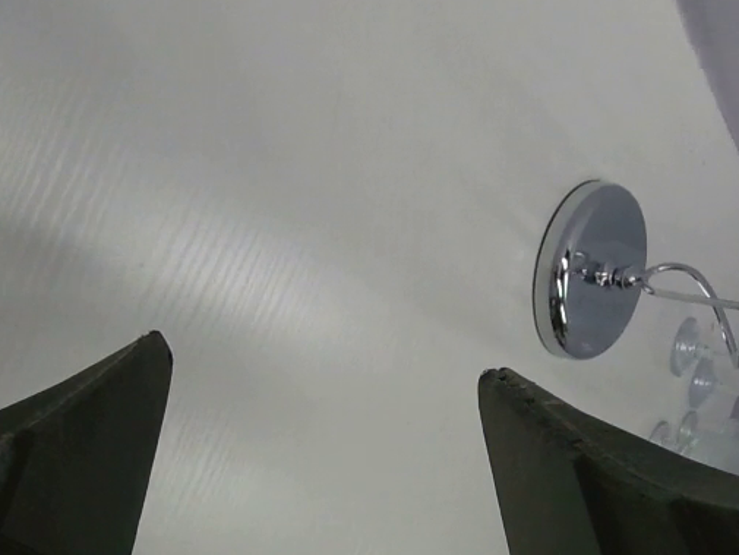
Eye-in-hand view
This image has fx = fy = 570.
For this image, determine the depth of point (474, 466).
42.8 centimetres

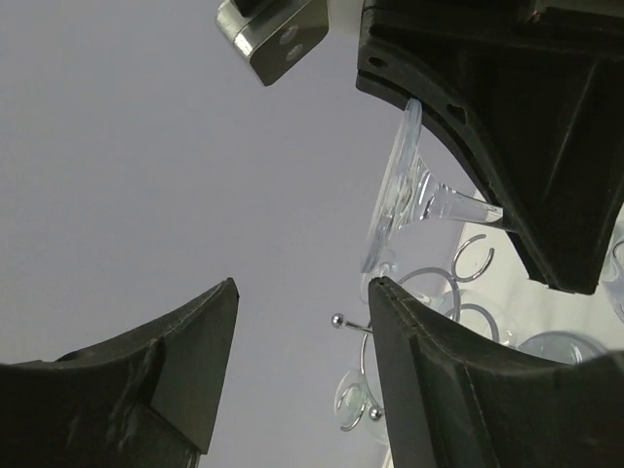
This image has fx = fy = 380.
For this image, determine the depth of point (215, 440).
57.0 centimetres

